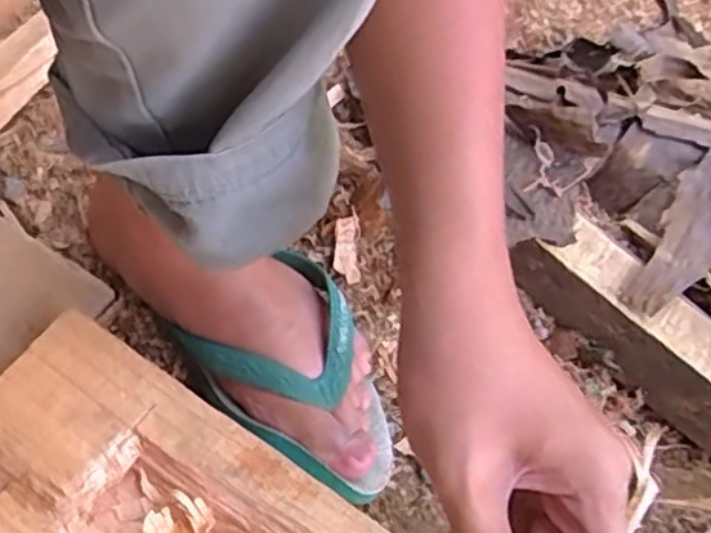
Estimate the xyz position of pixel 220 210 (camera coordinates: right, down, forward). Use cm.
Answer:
(-5.8, -2.3, 33.0)

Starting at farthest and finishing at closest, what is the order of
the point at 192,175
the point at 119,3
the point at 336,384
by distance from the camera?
the point at 336,384 → the point at 192,175 → the point at 119,3

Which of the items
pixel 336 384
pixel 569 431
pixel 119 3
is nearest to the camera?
pixel 119 3

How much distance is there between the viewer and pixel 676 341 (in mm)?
489

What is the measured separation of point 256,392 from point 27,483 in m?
0.127

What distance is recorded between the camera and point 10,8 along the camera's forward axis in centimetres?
58.6

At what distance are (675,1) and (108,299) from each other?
1.773ft

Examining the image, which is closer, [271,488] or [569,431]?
[569,431]

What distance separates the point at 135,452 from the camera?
16.06 inches

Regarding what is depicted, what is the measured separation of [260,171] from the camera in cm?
32.8

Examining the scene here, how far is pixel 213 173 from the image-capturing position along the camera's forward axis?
0.317 metres

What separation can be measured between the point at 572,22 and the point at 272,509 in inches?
18.51

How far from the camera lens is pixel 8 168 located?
1.782 ft

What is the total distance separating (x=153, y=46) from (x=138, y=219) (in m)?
0.179

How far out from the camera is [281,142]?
325 millimetres

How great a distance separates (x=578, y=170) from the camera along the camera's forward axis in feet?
1.687

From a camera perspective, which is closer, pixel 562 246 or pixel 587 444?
pixel 587 444

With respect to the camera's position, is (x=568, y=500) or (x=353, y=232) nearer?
(x=568, y=500)

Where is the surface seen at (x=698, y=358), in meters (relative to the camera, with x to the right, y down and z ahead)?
(0.213, 0.058, 0.489)

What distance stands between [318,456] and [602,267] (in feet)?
0.722

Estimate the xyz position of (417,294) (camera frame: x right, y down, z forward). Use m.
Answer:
(0.023, 0.011, 0.293)

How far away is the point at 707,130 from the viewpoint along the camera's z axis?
22.27 inches

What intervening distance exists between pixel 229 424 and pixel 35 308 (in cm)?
14.8
